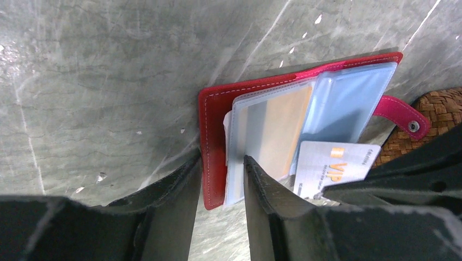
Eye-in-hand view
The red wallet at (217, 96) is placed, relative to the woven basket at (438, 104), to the left in this shot.
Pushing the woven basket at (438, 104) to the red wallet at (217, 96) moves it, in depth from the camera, closer
